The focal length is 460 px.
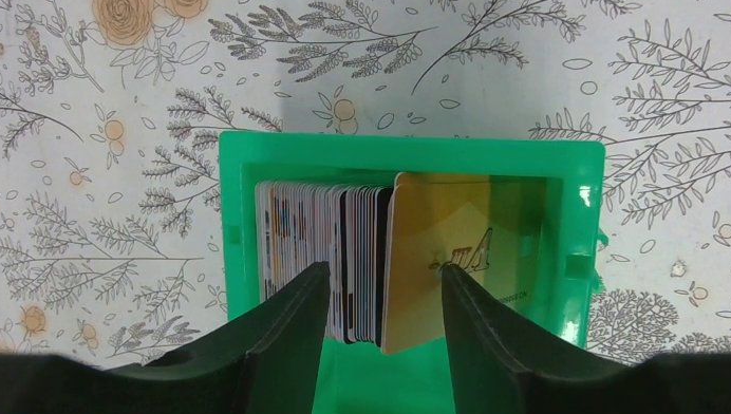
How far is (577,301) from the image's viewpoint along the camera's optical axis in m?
0.127

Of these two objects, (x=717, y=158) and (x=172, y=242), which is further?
(x=172, y=242)

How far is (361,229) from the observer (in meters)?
0.143

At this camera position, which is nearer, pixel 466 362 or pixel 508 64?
pixel 466 362

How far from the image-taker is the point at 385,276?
0.143 metres

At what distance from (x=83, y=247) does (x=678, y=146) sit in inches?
12.78

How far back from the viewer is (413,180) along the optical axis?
13.7 cm

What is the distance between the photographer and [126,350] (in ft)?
0.953

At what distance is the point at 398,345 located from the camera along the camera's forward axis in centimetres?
14.8

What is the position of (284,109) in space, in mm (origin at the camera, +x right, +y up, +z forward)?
(-40, 49, 231)

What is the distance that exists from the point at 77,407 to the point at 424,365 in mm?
211

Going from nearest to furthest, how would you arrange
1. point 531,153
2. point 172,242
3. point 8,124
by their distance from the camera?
point 531,153 < point 172,242 < point 8,124

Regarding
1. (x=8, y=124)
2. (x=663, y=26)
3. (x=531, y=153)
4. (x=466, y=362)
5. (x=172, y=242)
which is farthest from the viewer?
(x=8, y=124)

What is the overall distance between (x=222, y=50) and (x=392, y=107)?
0.095 meters

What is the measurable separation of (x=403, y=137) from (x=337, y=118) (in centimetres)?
9.4

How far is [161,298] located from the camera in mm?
275

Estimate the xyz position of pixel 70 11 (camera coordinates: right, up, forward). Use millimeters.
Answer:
(-164, 109, 262)

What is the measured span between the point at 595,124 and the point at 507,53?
0.159ft

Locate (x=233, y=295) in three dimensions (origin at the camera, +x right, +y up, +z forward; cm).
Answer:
(-4.6, -3.1, 16.3)

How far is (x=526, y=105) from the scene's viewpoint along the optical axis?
0.195m

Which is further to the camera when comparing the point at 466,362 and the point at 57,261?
the point at 57,261

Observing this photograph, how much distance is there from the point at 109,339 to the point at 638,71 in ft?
1.074

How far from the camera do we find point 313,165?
0.156 m
